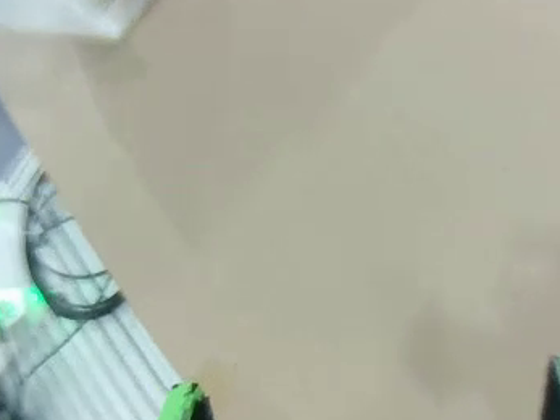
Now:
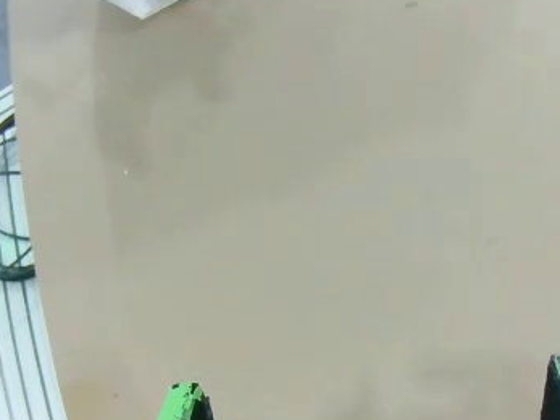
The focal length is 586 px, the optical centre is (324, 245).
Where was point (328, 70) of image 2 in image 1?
[301, 12]
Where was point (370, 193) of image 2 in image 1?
[381, 103]
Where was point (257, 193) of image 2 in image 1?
[283, 144]
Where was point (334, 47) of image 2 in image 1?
out of view
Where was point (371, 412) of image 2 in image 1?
[458, 293]
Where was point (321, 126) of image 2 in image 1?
[316, 63]
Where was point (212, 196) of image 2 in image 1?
[245, 163]
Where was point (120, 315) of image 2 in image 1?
[208, 300]
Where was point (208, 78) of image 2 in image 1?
[199, 64]
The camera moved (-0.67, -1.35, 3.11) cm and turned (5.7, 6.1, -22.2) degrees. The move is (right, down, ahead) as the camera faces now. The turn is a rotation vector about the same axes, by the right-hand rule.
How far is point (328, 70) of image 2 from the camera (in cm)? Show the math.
In image 1: (301, 12)
Lens distortion: too large to triangulate
Depth: about 53.2 cm
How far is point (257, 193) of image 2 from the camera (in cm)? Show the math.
In image 1: (283, 144)
Lens distortion: small
Corrected for the turn = (283, 144) rotated by (-5.7, -6.1, 22.2) degrees = (252, 181)
Parallax in y = 181 - 193 = -12 px
Pixels from centre = 181 - 245 = -64 px
Depth = (focal length * move down - pixels from centre * move ahead) / parallax = (586 * (-1.35) - (-64) * 3.11) / (-12) = (-791.1 - (-199.04)) / (-12) = -592.06 / (-12) = 49.3 cm
